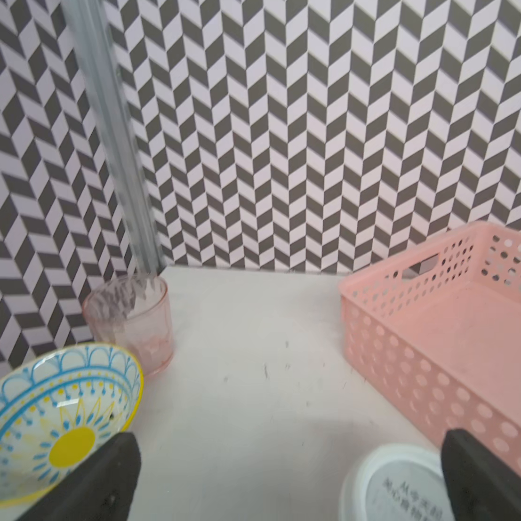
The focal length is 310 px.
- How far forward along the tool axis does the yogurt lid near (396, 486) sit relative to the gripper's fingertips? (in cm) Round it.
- 3 cm
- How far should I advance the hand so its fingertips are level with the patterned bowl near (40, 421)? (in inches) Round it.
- 4 in
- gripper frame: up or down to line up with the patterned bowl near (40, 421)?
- down
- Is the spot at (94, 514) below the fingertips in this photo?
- yes
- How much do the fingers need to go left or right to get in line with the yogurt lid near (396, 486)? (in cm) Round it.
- right 6 cm
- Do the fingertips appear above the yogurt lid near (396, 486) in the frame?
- yes
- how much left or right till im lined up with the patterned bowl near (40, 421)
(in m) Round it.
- left 0.18 m
